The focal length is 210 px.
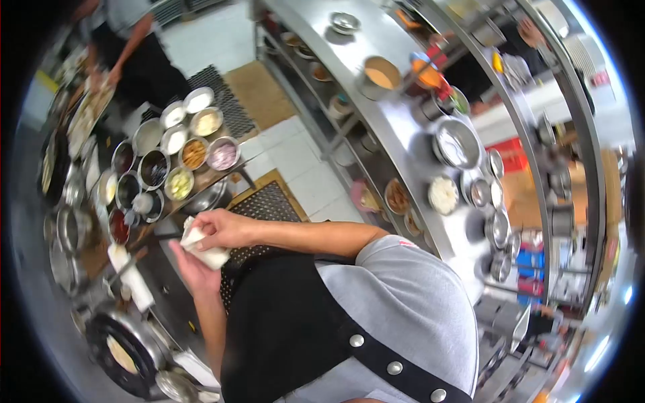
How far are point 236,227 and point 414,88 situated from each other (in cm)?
100.2

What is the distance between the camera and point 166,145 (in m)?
0.60

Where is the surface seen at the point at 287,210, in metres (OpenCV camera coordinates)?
(-0.282, 0.057, 1.525)

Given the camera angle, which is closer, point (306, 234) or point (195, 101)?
point (306, 234)

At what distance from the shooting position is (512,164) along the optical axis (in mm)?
1736

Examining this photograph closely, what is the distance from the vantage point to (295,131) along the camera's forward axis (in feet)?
5.05

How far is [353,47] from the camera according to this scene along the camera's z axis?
0.78 meters

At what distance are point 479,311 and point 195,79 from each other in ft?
12.38

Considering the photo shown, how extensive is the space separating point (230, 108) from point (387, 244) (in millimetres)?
1668

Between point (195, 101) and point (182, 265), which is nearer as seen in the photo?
point (182, 265)

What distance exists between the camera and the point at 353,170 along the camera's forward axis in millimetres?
1467

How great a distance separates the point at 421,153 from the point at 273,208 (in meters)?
1.10

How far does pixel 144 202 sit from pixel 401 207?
1.22m

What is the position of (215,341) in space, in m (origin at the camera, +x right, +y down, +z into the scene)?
(-0.259, 0.324, 0.352)

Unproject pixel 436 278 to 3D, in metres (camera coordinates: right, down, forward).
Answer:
(0.129, 0.087, 0.205)

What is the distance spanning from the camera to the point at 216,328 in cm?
35.6

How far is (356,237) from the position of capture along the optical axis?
0.40 meters

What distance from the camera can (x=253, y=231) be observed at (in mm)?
359

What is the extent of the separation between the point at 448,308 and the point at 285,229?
0.30 m

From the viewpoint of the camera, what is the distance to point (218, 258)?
1.229ft
